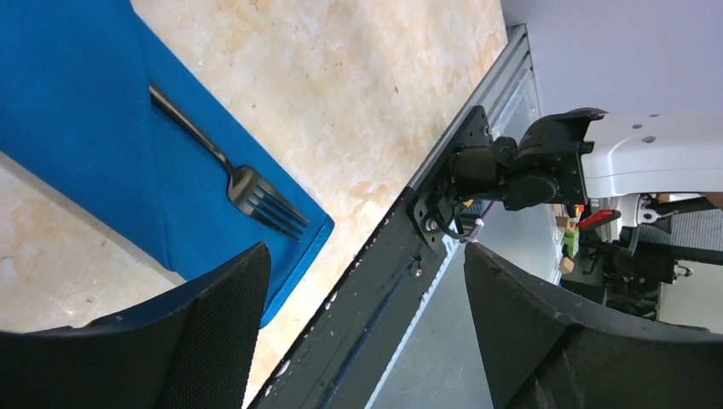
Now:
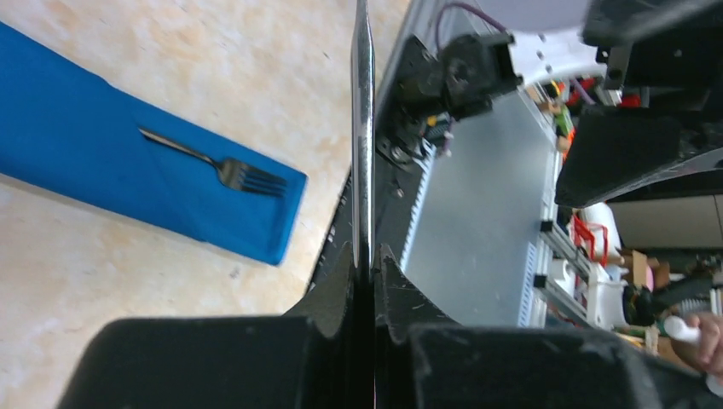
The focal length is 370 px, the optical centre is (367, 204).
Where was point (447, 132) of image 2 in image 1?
[479, 219]
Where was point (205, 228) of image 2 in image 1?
[181, 253]
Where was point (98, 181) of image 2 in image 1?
[49, 135]
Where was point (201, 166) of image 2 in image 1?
[211, 166]
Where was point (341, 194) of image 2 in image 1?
[357, 255]
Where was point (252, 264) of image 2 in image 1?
hidden
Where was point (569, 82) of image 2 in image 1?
[589, 208]
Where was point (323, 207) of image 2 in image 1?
[333, 264]
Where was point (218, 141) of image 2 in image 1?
[245, 140]
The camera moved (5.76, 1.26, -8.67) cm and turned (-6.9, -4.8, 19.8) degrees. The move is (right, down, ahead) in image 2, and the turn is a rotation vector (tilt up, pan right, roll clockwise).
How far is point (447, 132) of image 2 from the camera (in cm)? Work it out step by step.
Match in image 1: (479, 219)
Lens distortion: small
Corrected for the turn = (479, 219) rotated by (6.9, 4.8, -19.8) degrees = (505, 129)
Shift in x = 505 - 447 = 58 px
Pixels from centre = 505 - 367 = 138 px
Depth = (focal length * move right - pixels from centre * move ahead) / shift = (370 * 5.76 - 138 * (-8.67)) / 58 = (2131.2 - (-1196.46)) / 58 = 3327.66 / 58 = 57.4 cm
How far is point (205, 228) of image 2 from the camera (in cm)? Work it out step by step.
Match in image 1: (181, 253)
Lens distortion: small
Corrected for the turn = (181, 253) rotated by (6.9, 4.8, -19.8) degrees = (239, 260)
Shift in x = 239 - 205 = 34 px
Pixels from centre = 239 - 367 = -128 px
Depth = (focal length * move right - pixels from centre * move ahead) / shift = (370 * 5.76 - (-128) * (-8.67)) / 34 = (2131.2 - 1109.76) / 34 = 1021.44 / 34 = 30.0 cm
